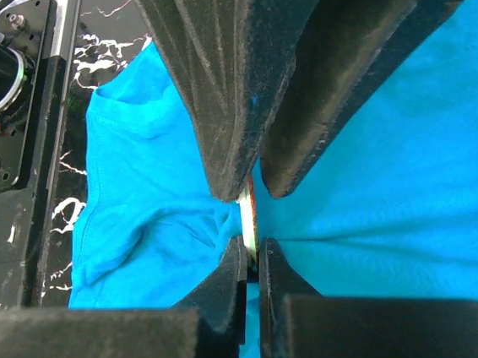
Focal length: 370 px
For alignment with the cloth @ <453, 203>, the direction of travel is right.
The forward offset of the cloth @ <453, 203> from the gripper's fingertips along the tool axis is 3.0 cm.
